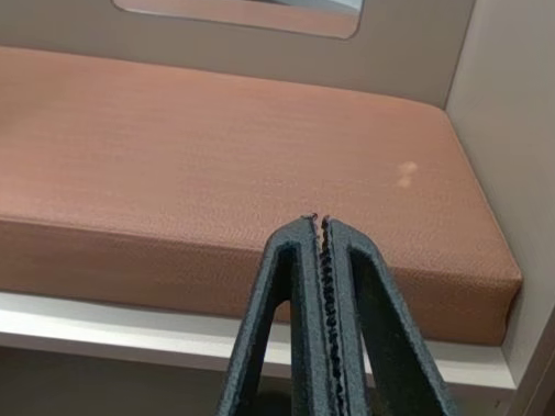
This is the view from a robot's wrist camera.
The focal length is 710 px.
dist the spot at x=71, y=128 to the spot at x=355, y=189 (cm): 31
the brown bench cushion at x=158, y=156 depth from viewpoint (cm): 74
